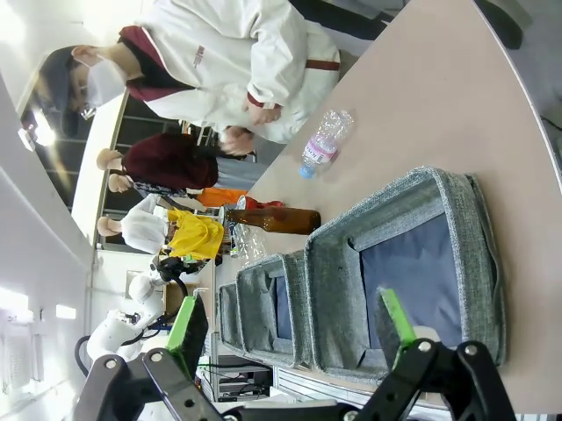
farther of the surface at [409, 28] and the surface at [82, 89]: The surface at [82, 89].
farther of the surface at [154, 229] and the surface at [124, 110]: The surface at [124, 110].
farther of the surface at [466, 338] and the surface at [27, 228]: The surface at [27, 228].
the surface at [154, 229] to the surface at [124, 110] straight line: 15.6 ft.
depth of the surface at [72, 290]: 13.5 ft.
